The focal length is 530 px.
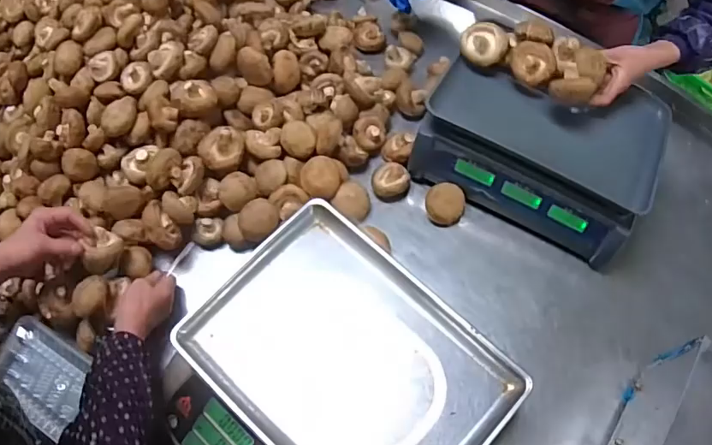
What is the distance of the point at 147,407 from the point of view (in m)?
0.518

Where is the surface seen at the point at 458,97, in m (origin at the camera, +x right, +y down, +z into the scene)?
(0.139, -0.179, 0.719)

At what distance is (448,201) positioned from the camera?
0.738m

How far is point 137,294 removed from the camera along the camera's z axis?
60.5cm

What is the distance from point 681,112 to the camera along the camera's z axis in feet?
2.886

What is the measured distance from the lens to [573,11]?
892 mm

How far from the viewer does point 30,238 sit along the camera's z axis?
555 millimetres

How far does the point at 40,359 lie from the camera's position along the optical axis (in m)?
0.590

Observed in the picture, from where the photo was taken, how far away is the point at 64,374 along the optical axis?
58.3 centimetres

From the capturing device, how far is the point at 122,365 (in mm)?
528

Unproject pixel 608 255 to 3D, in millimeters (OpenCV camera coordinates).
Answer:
(361, 38, 692)

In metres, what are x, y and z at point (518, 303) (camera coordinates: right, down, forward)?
(0.227, 0.111, 0.706)
